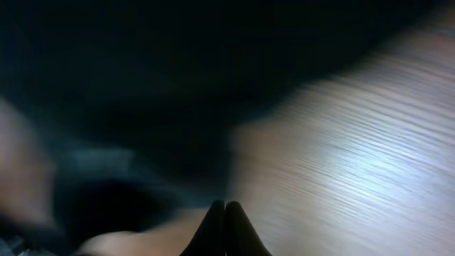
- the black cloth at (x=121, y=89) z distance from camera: 12.9 centimetres
